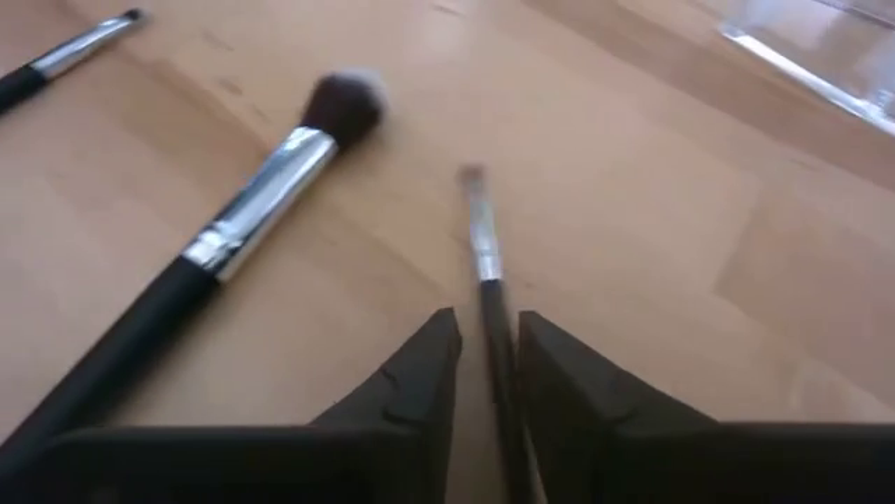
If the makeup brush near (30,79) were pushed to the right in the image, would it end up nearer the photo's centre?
yes
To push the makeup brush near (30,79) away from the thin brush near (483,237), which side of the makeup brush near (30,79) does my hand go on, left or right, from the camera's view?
right
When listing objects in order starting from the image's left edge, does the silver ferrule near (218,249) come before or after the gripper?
before
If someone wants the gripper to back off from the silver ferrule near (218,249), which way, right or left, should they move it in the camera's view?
right
